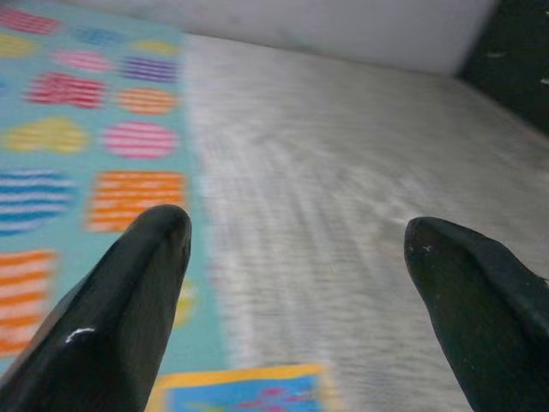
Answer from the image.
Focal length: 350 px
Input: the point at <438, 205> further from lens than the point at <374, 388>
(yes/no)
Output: yes
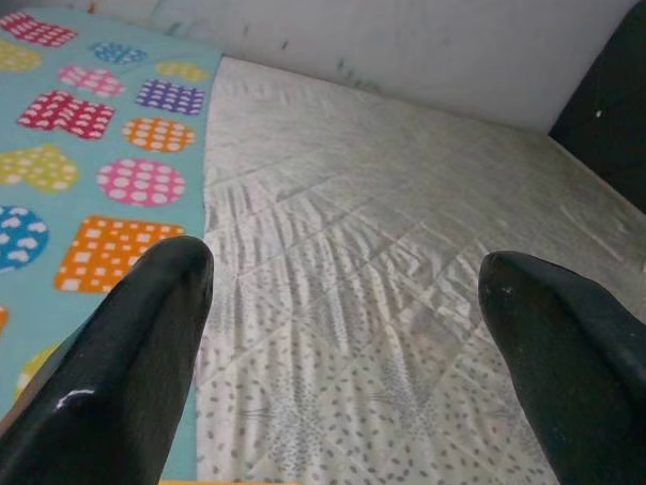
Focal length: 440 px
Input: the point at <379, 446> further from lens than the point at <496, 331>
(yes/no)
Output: yes
